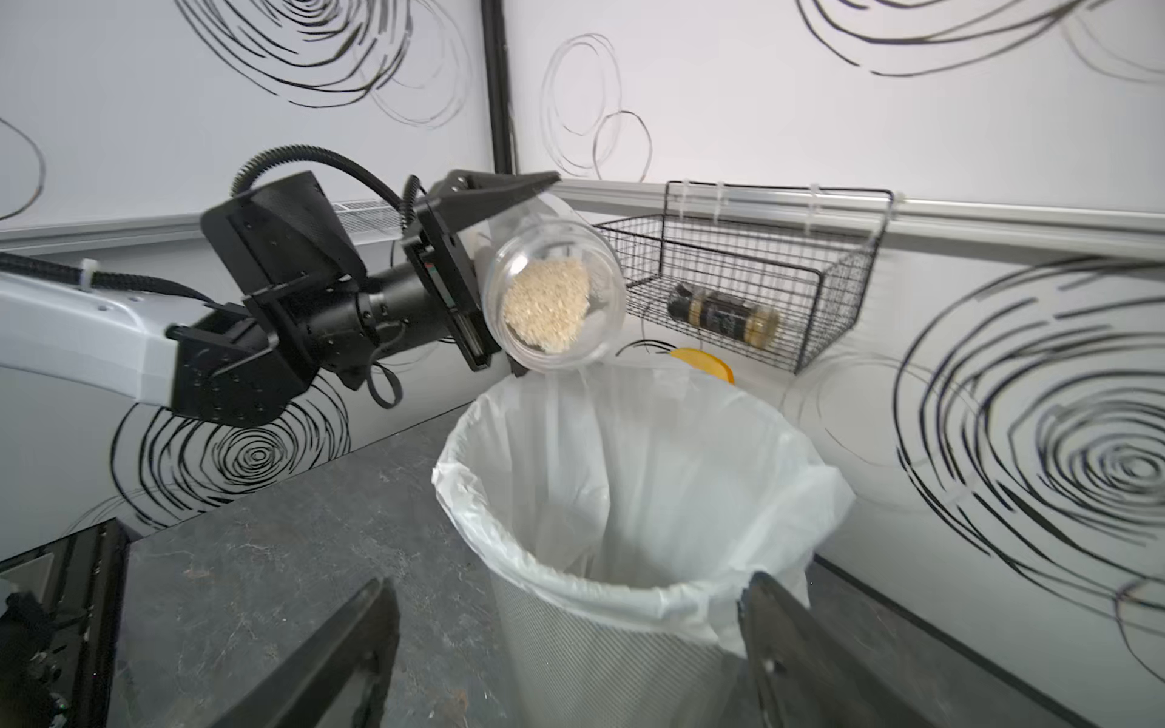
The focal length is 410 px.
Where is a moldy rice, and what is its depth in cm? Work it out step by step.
Position in the image: (547, 306)
Edge pixels: (528, 345), (566, 256)
Apparent size = sqrt((566 - 528)^2 + (345 - 256)^2) = 97 px
Physical size ≈ 5.0 cm
Depth = focal length * physical size / apparent size = 410 * 5.0 / 97 = 21.1 cm
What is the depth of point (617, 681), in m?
0.25
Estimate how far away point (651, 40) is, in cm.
55.9
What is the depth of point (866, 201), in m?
0.40
